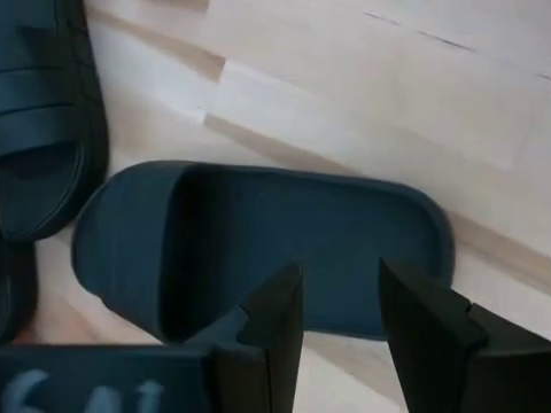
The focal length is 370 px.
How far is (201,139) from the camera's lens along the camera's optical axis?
0.247 metres

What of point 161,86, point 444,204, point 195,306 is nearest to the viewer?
point 444,204

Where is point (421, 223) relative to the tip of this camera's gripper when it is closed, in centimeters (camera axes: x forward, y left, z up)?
(5.4, -4.6, 1.3)

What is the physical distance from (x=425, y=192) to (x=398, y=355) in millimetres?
116

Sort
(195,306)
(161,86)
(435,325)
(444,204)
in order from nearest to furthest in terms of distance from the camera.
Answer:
(435,325), (444,204), (195,306), (161,86)

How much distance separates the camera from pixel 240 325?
66 millimetres

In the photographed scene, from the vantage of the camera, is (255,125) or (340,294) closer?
(340,294)

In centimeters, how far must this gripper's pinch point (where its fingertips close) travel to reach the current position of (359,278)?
7.8

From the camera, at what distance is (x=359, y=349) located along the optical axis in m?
0.202

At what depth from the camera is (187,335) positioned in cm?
20.4

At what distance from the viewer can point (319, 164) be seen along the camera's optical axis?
20.9 centimetres

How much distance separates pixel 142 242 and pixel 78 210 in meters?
0.115

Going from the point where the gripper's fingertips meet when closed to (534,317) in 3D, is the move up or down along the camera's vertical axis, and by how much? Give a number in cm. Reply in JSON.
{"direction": "down", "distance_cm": 3.2}

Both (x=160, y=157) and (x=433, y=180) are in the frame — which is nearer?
(x=433, y=180)

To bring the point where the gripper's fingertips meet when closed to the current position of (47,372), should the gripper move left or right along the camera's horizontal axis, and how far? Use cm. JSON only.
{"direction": "left", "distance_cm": 4.2}

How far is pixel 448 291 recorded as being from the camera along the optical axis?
76 mm

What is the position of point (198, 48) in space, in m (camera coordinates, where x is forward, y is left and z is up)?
(0.245, 0.049, 0.102)

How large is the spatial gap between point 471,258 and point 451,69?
0.307ft

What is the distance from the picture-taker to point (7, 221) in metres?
0.299

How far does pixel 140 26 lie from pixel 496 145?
0.792 feet

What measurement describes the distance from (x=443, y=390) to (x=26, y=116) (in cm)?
28.4

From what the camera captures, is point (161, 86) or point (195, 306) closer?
point (195, 306)

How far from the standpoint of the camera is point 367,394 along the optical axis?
0.200 metres

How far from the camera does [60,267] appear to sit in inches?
12.55

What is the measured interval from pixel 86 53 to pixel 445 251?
0.910 ft

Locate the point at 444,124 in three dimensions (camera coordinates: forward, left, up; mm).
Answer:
(177, -84, 41)

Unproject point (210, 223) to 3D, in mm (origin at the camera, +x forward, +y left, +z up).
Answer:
(212, 36, -9)
